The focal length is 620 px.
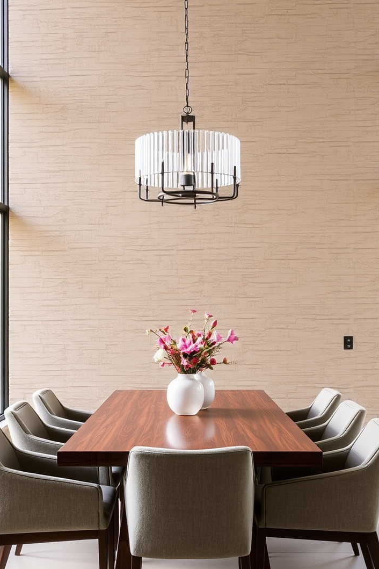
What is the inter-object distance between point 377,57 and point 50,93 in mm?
2921

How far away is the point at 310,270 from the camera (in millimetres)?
5494

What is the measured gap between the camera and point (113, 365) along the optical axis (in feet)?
17.9

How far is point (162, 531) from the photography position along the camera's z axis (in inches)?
92.6

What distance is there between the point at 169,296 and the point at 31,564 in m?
2.73

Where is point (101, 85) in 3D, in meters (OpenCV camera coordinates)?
(-0.78, -1.77, 5.58)

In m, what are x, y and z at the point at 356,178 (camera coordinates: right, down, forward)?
(1.47, -0.94, 5.55)

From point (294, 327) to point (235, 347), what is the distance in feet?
1.79

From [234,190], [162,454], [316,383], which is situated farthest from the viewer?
[316,383]

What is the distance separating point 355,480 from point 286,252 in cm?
307

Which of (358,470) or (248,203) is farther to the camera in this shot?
(248,203)

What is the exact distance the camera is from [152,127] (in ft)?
18.3

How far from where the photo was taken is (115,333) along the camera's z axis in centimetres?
548

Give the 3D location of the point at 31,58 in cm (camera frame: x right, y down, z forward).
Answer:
(-141, -202, 560)

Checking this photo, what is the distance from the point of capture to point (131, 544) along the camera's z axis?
2422 millimetres

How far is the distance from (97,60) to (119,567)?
14.2 feet

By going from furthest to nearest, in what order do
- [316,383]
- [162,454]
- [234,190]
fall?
[316,383] → [234,190] → [162,454]

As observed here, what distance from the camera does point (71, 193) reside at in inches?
218

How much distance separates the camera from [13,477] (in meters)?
2.63

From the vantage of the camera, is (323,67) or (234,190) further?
(323,67)

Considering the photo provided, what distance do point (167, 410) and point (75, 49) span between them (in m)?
3.55

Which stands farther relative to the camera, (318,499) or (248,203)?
(248,203)

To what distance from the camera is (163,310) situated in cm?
550
